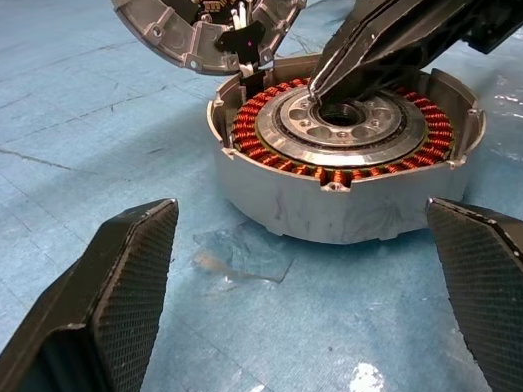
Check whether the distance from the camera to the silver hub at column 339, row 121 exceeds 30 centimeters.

No

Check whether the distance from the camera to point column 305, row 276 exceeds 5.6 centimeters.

Yes

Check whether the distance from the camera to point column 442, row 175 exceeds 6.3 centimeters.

Yes

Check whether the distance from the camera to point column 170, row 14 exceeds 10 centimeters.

Yes

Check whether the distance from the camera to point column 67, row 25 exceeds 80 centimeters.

No

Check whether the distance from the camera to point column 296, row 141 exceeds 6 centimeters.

Yes

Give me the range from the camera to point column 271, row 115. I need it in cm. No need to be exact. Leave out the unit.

14

